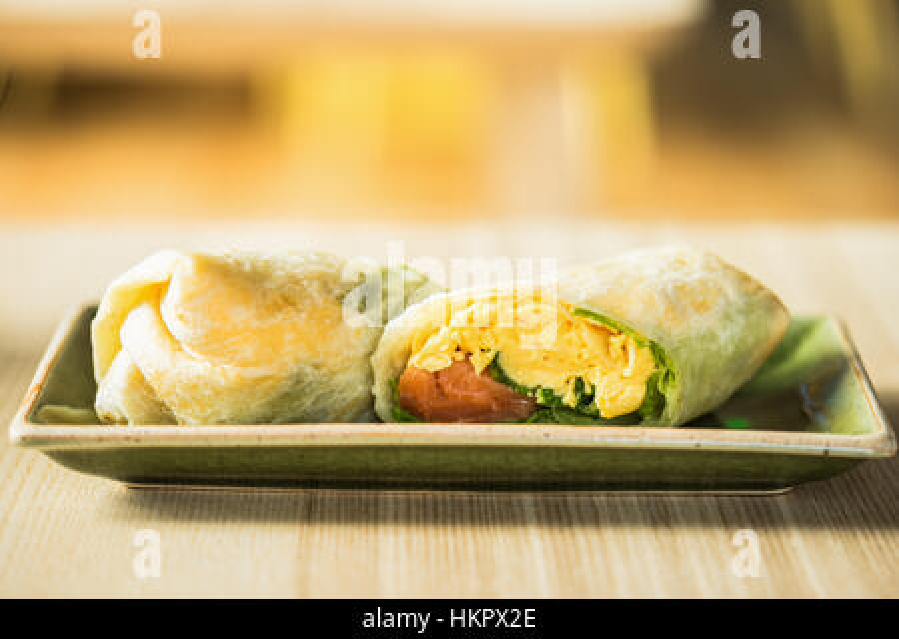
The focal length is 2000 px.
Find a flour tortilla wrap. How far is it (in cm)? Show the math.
Pixel: (644, 306)
Opposite edges: (380, 342), (788, 318)
Size in pixels = sqrt((788 - 380)^2 + (342 - 318)^2) = 409 px
Real size: about 10.5 cm
Distance = focal length * real size / size in pixels = 2000 * 10.5 / 409 = 51.3 cm
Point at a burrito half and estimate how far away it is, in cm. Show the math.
Pixel: (584, 344)
Opposite edges: (376, 372), (788, 316)
Size in pixels = sqrt((788 - 376)^2 + (372 - 316)^2) = 416 px
Real size: about 10.5 cm
Distance = focal length * real size / size in pixels = 2000 * 10.5 / 416 = 50.5 cm
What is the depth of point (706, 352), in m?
0.512
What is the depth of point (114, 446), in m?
0.464
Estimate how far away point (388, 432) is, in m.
0.460
